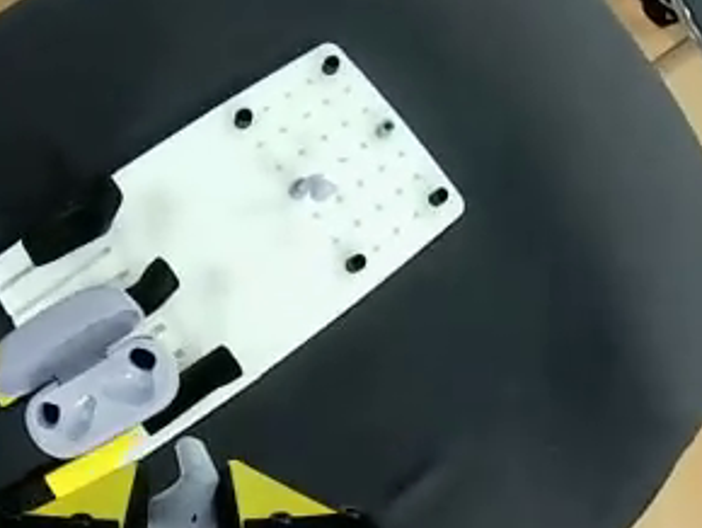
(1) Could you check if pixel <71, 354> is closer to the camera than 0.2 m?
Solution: yep
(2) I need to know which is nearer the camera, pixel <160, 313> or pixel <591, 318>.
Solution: pixel <160, 313>
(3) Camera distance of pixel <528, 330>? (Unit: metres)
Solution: roughly 0.373 m
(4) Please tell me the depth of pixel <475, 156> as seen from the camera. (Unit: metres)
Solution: roughly 0.386 m
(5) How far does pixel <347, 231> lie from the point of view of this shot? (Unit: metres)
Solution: roughly 0.337 m
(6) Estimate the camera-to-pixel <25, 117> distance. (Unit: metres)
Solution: roughly 0.295 m
